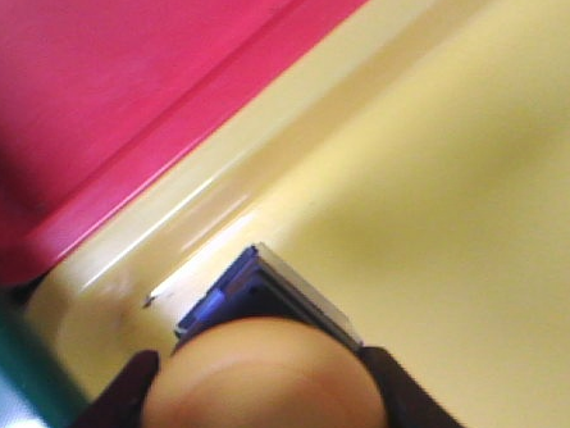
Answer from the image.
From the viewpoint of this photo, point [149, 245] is 21.2 centimeters away.
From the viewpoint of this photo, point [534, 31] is 23.0 centimeters away.
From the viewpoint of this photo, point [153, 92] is 23.8 centimeters away.
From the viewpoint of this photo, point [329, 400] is 8.9 centimeters away.
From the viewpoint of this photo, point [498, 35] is 23.1 centimeters away.
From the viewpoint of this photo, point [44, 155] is 24.0 centimeters away.
